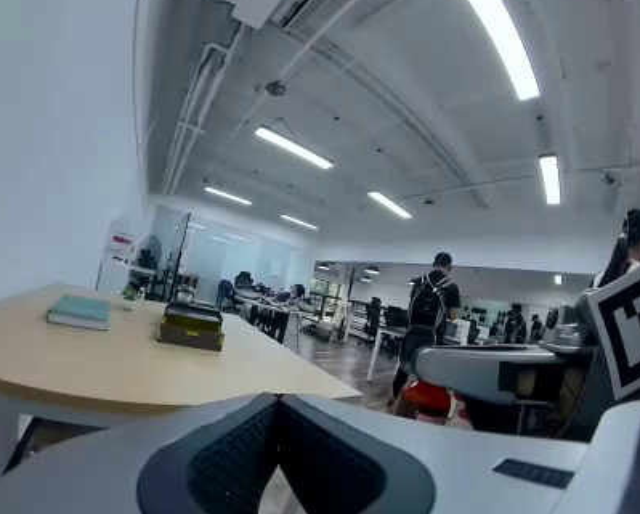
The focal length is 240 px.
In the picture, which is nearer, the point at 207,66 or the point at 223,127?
the point at 207,66

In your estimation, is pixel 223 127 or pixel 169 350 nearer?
pixel 169 350

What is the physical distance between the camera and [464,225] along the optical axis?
5.33m

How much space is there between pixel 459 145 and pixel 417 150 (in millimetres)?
731

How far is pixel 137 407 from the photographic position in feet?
0.92

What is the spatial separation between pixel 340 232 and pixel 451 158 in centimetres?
332.1

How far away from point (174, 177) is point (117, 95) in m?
4.17

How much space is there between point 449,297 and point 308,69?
3.19 metres

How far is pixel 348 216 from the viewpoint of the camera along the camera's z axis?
6.65 m

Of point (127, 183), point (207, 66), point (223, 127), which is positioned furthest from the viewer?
point (223, 127)

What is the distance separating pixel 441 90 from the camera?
2.59 m

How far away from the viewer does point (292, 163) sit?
5272 millimetres

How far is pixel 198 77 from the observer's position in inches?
78.37

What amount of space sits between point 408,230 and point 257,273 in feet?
12.53

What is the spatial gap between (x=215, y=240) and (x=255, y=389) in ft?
18.03

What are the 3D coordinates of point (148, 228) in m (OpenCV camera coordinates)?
(-4.063, -0.729, 4.887)

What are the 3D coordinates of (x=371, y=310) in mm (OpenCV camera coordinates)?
(1199, 1228, 5532)

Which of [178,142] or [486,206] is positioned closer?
[178,142]

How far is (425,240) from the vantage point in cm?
568.9

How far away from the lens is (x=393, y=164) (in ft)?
15.04

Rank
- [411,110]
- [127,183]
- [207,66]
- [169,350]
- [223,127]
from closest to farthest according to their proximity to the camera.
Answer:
1. [169,350]
2. [207,66]
3. [127,183]
4. [411,110]
5. [223,127]

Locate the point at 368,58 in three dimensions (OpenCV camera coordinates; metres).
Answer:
(0.614, -2.228, 2.352)

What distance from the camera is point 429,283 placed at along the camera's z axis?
94.80 inches
